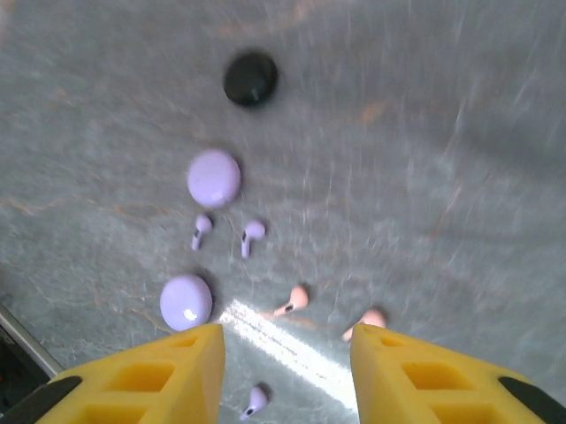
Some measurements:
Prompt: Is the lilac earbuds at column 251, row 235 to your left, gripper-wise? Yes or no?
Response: yes

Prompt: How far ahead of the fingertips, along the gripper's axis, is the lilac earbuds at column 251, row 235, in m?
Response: approximately 0.174 meters

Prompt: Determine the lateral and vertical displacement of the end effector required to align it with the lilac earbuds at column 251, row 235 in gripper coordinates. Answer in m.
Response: left by 0.029 meters, then down by 0.069 meters

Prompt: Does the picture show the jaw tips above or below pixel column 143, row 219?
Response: below

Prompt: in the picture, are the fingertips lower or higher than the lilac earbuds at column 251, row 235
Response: lower

